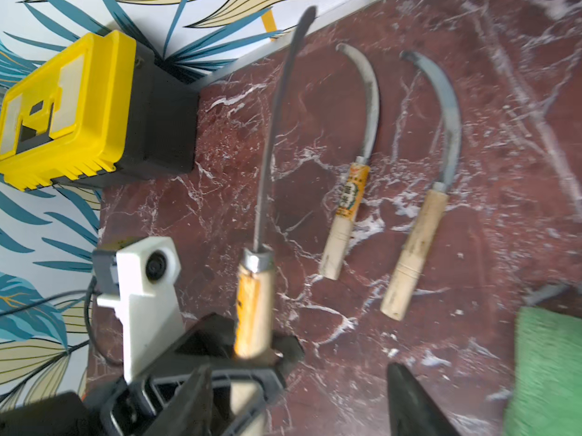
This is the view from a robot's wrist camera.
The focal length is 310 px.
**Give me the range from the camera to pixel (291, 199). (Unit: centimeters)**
42.7 cm

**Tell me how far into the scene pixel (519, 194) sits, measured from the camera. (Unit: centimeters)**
28.9 cm

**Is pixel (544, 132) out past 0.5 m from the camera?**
No

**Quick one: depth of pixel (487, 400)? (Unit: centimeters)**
28.8 cm

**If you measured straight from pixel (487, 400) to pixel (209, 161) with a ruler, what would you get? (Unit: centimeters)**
46.4 cm

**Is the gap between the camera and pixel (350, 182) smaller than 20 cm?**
No

